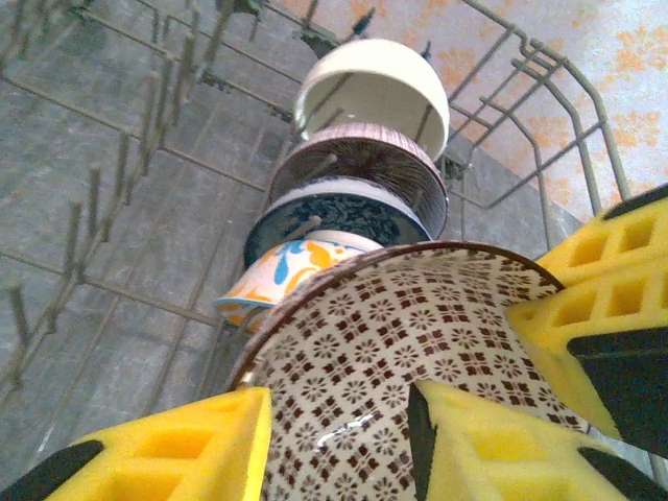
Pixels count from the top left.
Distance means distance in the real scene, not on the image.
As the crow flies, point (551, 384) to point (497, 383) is 4 cm.
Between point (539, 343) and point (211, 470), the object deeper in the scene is point (539, 343).
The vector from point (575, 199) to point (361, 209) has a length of 49 cm.
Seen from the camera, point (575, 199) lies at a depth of 57 cm.
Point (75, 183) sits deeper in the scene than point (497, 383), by 15 cm.
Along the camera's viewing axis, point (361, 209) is 21 cm out.
